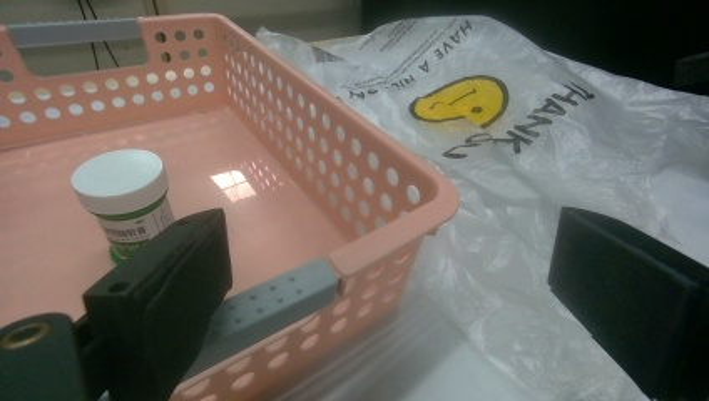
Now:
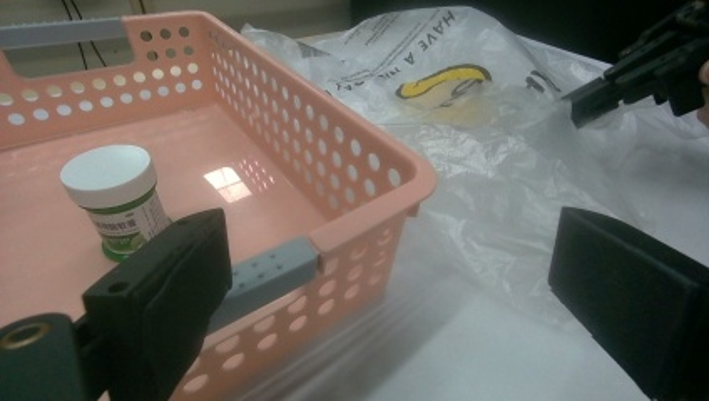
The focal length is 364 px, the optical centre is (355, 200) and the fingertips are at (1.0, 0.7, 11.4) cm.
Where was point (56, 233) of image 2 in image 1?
[63, 235]
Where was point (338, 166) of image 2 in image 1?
[354, 178]
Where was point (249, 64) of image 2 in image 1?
[264, 69]
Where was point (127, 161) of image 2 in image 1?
[140, 167]
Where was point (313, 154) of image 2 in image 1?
[327, 164]
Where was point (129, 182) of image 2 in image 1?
[141, 189]
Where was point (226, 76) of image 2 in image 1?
[239, 79]
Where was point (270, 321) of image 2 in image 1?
[282, 341]
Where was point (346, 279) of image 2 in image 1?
[361, 298]
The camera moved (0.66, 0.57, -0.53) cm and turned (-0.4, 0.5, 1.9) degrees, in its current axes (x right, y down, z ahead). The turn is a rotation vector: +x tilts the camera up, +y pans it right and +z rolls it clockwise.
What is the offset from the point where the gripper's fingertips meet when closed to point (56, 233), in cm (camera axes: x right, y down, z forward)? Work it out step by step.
Same point in image 1: (63, 235)
Lens distortion: small
With the camera's turn undone = (63, 235) rotated by (0.4, -0.5, -1.9) degrees = (59, 242)
Parallax in y = 242 − 233 = 9 px, too small to triangulate
Depth ≈ 22.2 cm
Right of the camera ≈ -18.4 cm
Down from the camera ≈ 2.0 cm
From the fingertips = (right, down, depth) − fingertips = (-18.4, 2.0, 22.2) − (1.0, 0.7, 11.4) = (-19.4, 1.3, 10.8) cm
Is that point where the fingertips would close? no
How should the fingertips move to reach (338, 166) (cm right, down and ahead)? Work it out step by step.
Same point in image 1: (354, 178)
Lens distortion: small
With the camera's turn undone = (354, 178) rotated by (0.4, -0.5, -1.9) degrees = (350, 176)
Parallax in x = 350 − 338 = 12 px
Pixels from centre = 350 − 355 = -5 px
Depth = (focal length × move right − pixels from centre × move ahead) / parallax = (364 × 0.66 − (-5) × (-0.53)) / 12 = (240.24 − 2.65) / 12 = 237.59 / 12 = 19.8 cm
Right of the camera = (x − centre x) × depth / focal length = (338 − 355) × 19.8 / 364 = -0.9 cm
Down from the camera = (y − centre y) × depth / focal length = (166 − 200) × 19.8 / 364 = -1.8 cm
From the fingertips = (right, down, depth) − fingertips = (-0.9, -1.8, 19.8) − (1.0, 0.7, 11.4) = (-1.9, -2.5, 8.4) cm
Is that point where the fingertips would close? no
